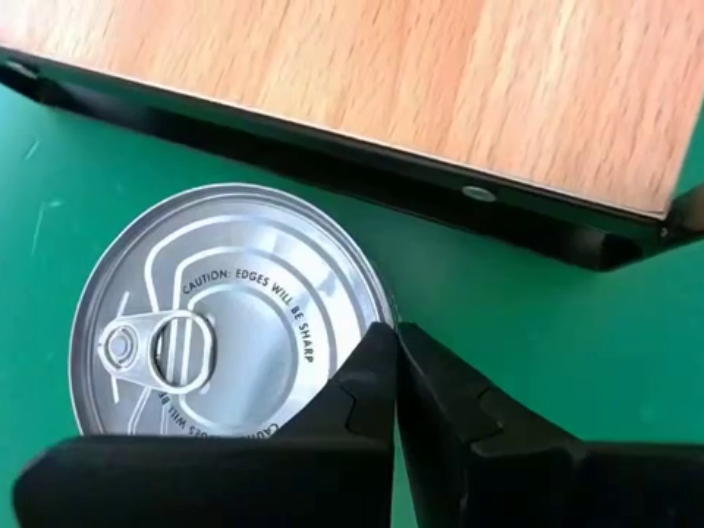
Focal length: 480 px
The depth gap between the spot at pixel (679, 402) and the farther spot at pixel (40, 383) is 3 cm.
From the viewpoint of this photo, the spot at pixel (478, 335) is 13 cm away.
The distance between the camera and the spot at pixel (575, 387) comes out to 13 cm.
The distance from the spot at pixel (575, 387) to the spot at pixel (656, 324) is 3 cm.
